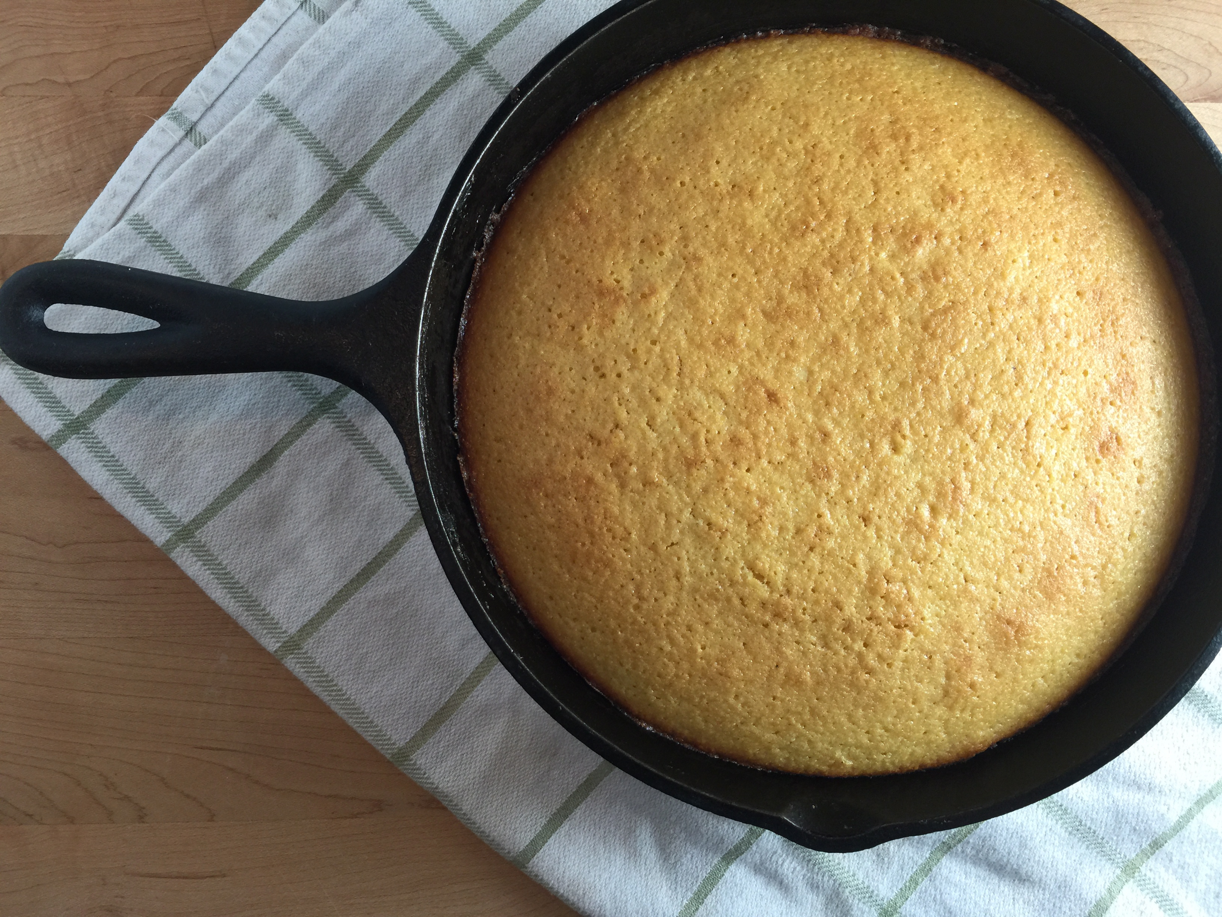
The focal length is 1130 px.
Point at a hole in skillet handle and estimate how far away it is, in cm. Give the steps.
Pixel: (94, 319)
Edge pixels: (43, 315), (160, 325)
Span in the image = sqrt((160 - 43)**2 + (325 - 315)**2) = 117 px
Physical span ~ 3.9 cm
Depth = focal length * physical span / span in the image = 1130 * 3.9 / 117 = 37.7 cm
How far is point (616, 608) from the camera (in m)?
0.31
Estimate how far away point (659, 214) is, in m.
0.30
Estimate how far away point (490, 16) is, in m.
0.37
